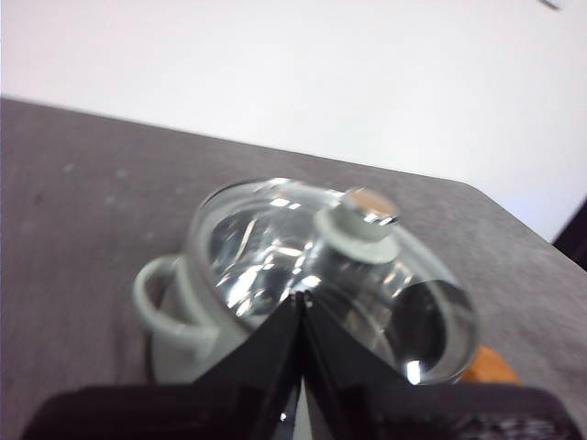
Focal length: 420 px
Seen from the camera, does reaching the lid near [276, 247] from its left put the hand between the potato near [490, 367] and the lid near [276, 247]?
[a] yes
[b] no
[b] no
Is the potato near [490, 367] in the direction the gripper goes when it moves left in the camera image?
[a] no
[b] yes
[a] no
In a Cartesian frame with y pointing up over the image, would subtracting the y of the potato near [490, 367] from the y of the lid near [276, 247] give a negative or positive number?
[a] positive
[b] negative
[a] positive
